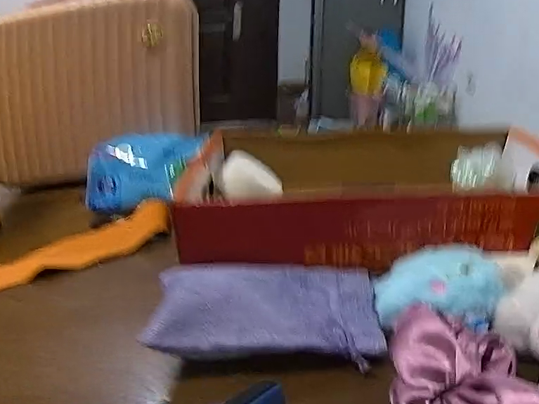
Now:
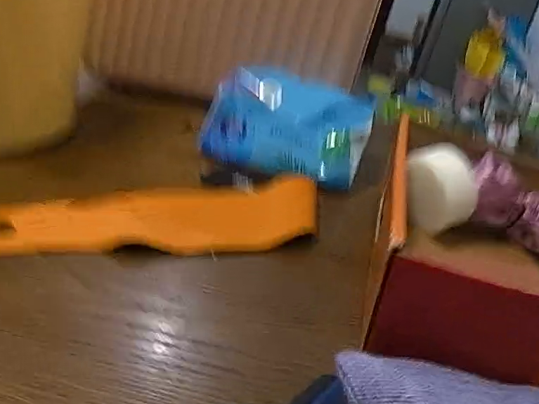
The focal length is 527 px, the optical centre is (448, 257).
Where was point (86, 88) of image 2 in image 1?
[7, 197]
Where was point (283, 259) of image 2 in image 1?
[149, 253]
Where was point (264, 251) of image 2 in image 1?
[133, 251]
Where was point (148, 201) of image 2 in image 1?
[55, 247]
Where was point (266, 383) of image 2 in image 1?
[127, 315]
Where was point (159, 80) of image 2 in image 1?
[54, 174]
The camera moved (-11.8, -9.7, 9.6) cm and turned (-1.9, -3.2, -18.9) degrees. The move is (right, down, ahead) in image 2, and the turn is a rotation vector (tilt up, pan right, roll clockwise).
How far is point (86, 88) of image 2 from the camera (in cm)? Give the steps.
Same point in image 1: (7, 197)
Lens distortion: too large to triangulate
Depth ~ 42.7 cm
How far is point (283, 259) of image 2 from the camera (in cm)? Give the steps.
Same point in image 1: (149, 253)
Lens distortion: too large to triangulate
Depth ~ 30.6 cm
